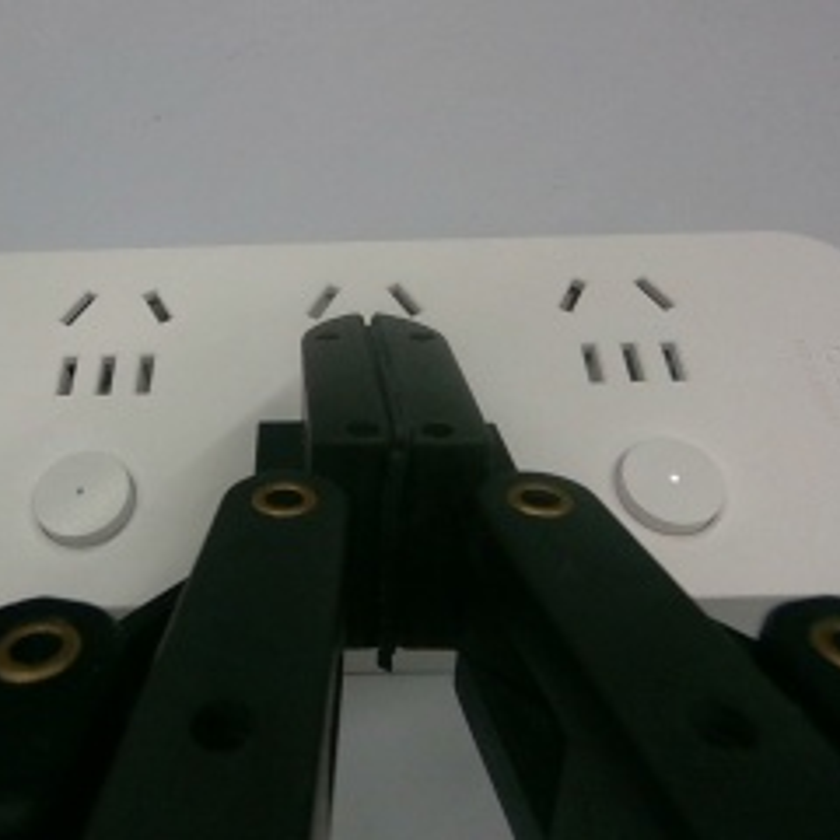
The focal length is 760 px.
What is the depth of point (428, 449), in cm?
8.1
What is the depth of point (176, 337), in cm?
12.8
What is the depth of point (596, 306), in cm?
12.9
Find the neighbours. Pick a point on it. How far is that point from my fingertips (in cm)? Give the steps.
Where the fingertips would meet: at (348, 387), depth ≈ 10.8 cm
Neighbours: at (85, 498), depth ≈ 11.0 cm
Forward = object depth - fingertip depth = 11.0 - 10.8 = 0.2 cm
Right of the fingertips ≈ -3.8 cm
Down from the fingertips ≈ 1.6 cm
Total distance = √(forward² + right² + down²) = √(0.2² + (-3.8)² + 1.6²) = 4.1 cm
